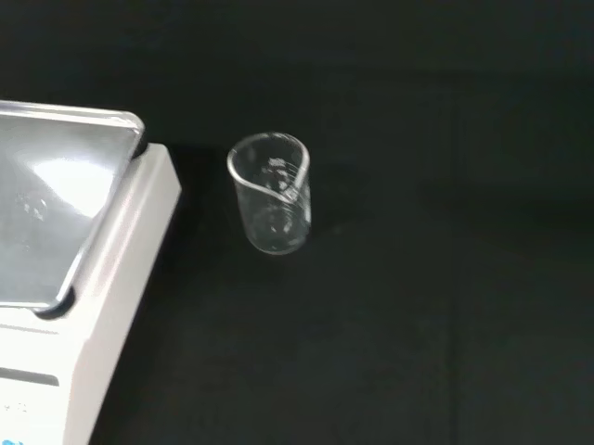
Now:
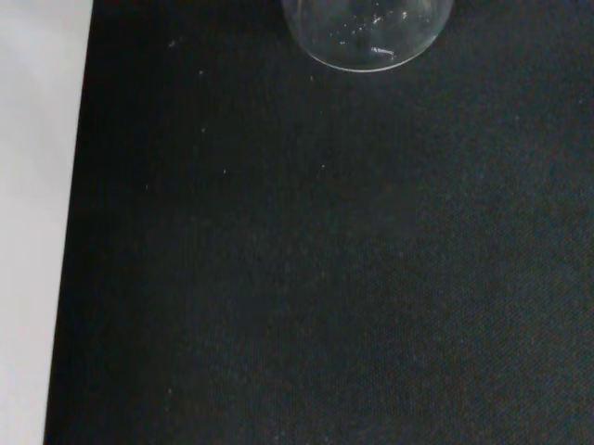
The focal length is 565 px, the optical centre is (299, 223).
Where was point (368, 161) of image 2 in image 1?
[260, 284]
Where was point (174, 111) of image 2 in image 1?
[194, 251]
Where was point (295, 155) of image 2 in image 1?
[234, 276]
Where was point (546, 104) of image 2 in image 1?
[331, 277]
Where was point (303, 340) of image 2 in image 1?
[216, 342]
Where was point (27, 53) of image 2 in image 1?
[149, 224]
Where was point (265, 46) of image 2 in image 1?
[236, 234]
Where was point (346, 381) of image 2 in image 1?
[226, 358]
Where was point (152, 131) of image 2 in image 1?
[184, 257]
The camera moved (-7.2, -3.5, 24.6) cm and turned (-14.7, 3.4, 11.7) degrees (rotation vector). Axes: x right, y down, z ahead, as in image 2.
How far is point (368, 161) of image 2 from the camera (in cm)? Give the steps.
In image 1: (260, 284)
Lens distortion: small
With the camera's turn undone = (260, 284) rotated by (14.7, -3.4, -11.7) degrees = (224, 149)
Parallax in x = 224 - 368 = -144 px
Pixels from centre = 224 - 299 = -75 px
Depth = (focal length * move right - pixels from centre * move ahead) / parallax = (565 * (-7.2) - (-75) * 24.6) / (-144) = (-4068 - (-1845)) / (-144) = -2223 / (-144) = 15.4 cm
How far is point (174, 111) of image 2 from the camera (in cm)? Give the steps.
In image 1: (194, 251)
Lens distortion: small
With the camera's turn undone = (194, 251) rotated by (14.7, -3.4, -11.7) degrees = (150, 130)
Parallax in x = 150 - 174 = -24 px
Pixels from centre = 150 - 299 = -149 px
Depth = (focal length * move right - pixels from centre * move ahead) / parallax = (565 * (-7.2) - (-149) * 24.6) / (-24) = (-4068 - (-3665.4)) / (-24) = -402.6 / (-24) = 16.8 cm
